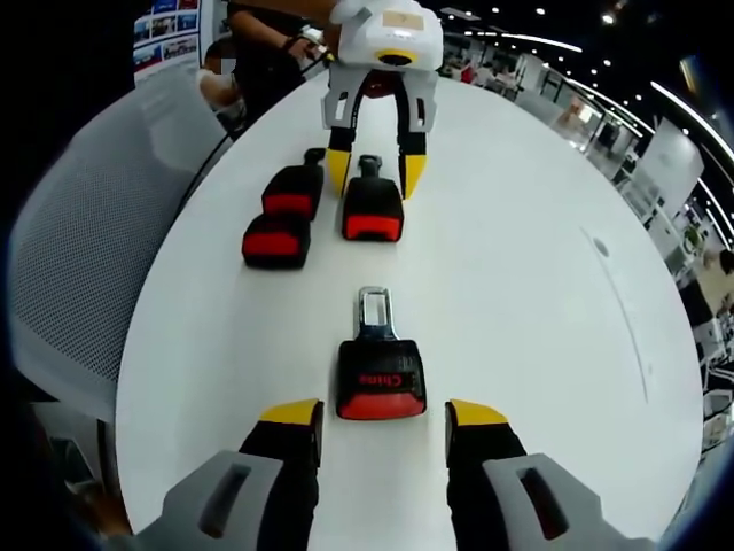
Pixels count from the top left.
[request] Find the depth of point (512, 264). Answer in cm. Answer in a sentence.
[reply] The range from the camera to point (512, 264) is 21.6 centimetres.
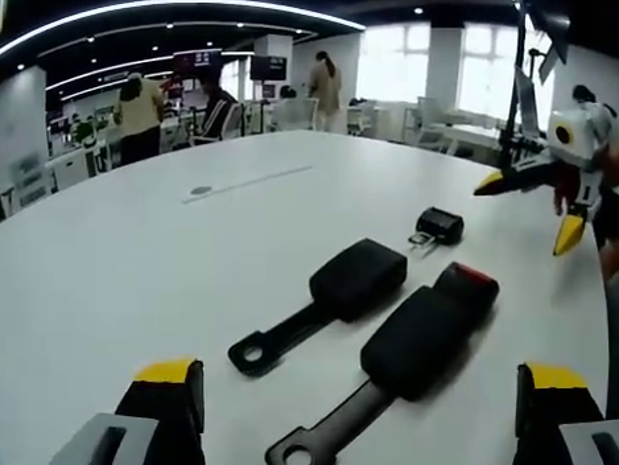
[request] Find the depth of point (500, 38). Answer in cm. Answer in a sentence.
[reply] The range from the camera to point (500, 38) is 253.8 centimetres.
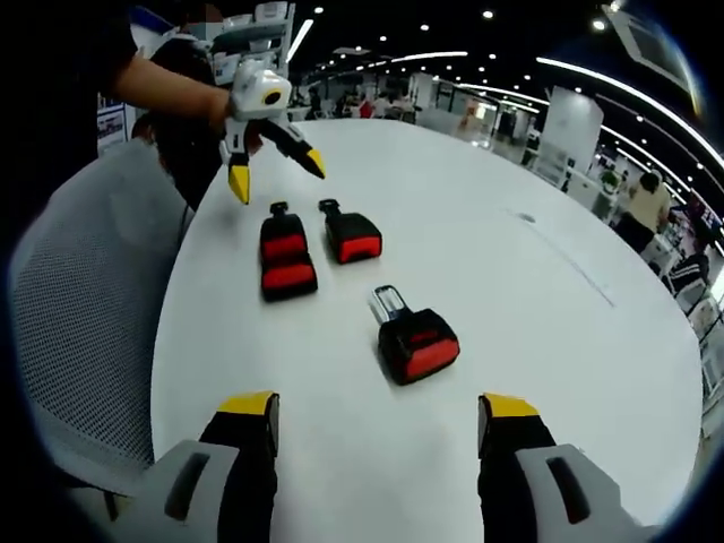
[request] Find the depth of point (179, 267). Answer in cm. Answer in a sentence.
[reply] The range from the camera to point (179, 267) is 23.4 centimetres.
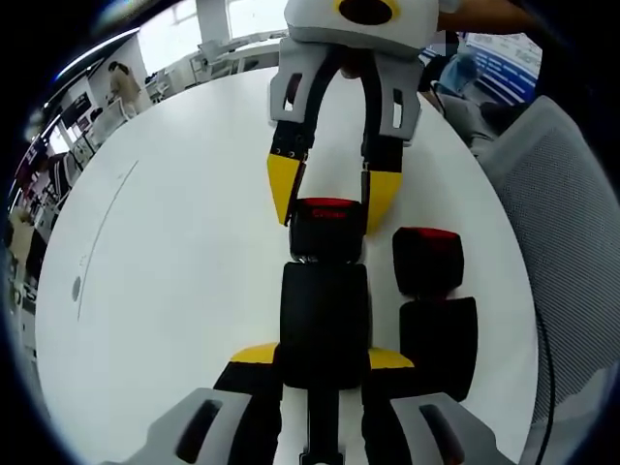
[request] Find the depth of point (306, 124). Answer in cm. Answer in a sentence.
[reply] The range from the camera to point (306, 124) is 11.4 centimetres.
